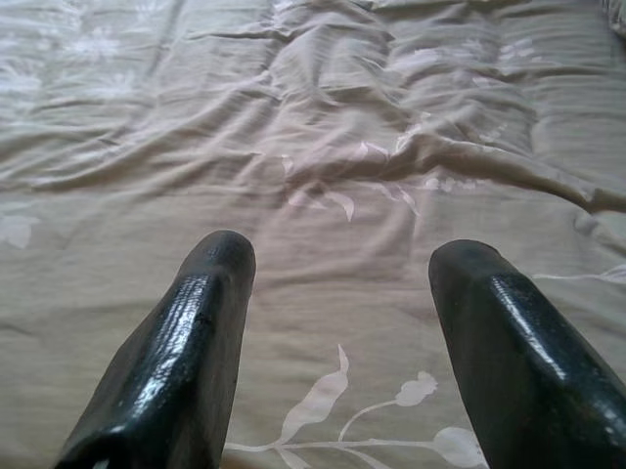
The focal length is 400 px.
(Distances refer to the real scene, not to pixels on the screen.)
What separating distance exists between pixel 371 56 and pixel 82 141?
0.28 meters

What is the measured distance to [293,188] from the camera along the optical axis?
288 millimetres

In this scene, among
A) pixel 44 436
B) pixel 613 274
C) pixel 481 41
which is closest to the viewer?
pixel 44 436

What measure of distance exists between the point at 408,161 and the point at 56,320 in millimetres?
262

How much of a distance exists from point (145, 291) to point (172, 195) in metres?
0.08

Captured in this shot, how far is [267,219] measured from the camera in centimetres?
27.4

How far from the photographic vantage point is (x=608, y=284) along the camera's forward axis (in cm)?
23.9

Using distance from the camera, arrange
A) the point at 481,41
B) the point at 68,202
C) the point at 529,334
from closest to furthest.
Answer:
the point at 529,334 < the point at 68,202 < the point at 481,41

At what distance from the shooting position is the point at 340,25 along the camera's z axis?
0.41 metres

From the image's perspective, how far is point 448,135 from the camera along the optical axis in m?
0.31

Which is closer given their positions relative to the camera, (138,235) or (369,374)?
(369,374)

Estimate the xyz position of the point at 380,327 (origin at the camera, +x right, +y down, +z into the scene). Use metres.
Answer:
(0.037, 0.055, 0.227)

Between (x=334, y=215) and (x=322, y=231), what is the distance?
0.051 feet

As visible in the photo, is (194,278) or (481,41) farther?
(481,41)

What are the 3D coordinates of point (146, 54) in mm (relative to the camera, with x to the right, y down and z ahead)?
(-176, -185, 393)

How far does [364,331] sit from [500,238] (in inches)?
4.54

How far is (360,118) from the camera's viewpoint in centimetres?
32.9

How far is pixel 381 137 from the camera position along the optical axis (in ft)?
1.04

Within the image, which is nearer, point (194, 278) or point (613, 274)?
point (194, 278)

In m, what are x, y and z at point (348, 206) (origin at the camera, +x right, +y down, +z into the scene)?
(0.022, -0.020, 0.279)

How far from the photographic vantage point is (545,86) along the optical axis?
35.9 cm

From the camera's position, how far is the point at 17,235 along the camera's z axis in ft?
0.88

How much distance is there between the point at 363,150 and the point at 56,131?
0.26 meters
